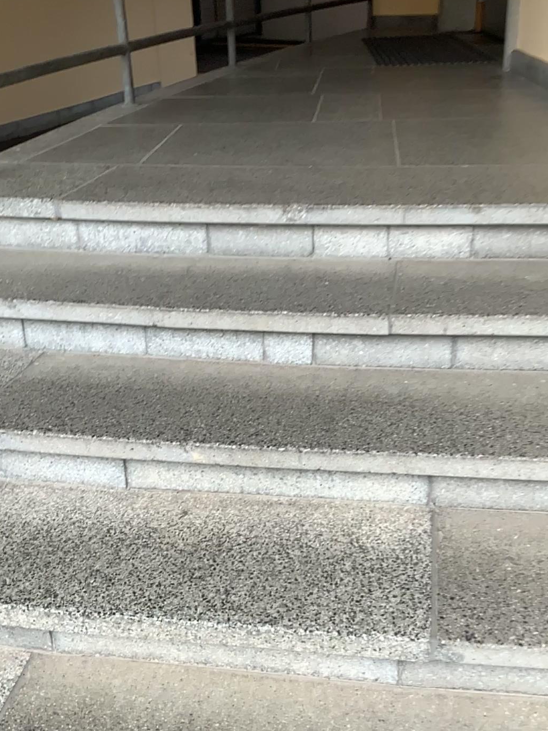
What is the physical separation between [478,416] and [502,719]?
57 cm

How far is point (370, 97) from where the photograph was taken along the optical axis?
11.9 feet

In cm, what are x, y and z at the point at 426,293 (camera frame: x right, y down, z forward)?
(33, -16, 181)

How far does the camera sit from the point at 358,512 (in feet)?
5.30

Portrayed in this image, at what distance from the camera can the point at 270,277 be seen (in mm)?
1942

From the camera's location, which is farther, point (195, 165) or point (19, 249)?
point (195, 165)

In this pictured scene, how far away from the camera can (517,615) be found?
135cm

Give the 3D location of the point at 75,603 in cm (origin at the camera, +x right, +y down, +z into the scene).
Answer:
(-34, 41, 145)

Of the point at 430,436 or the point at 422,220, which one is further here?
the point at 422,220

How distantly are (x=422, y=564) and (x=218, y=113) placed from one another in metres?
2.39

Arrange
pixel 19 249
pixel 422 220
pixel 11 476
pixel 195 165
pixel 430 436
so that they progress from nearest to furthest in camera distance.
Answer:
pixel 430 436 < pixel 11 476 < pixel 422 220 < pixel 19 249 < pixel 195 165

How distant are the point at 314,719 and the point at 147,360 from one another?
89 cm

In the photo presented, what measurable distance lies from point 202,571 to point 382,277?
78 centimetres

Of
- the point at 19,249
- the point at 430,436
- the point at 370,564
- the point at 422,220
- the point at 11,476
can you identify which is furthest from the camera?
the point at 19,249

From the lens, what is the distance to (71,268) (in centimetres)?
211

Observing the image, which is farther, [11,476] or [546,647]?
[11,476]

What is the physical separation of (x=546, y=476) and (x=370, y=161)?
1.17 metres

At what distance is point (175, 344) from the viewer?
194 centimetres

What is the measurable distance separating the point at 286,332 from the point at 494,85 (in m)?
2.51

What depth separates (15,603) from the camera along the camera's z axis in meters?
1.46

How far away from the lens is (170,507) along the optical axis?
1.67 metres

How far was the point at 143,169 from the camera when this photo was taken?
8.12ft

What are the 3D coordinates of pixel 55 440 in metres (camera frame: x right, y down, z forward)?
(-0.44, 0.15, 1.69)
